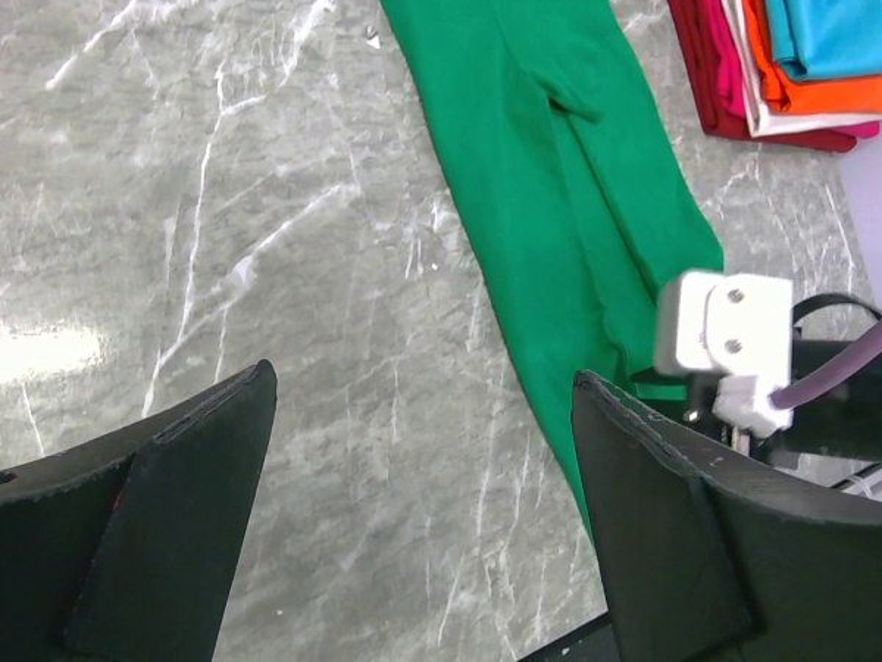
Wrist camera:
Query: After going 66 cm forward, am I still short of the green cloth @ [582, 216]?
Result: no
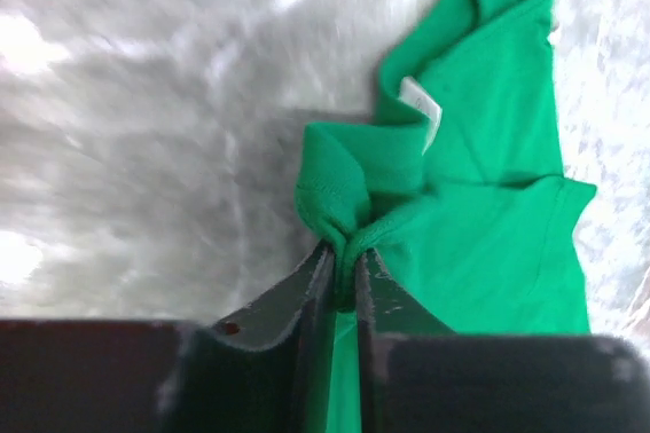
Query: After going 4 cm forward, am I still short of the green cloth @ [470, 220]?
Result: yes
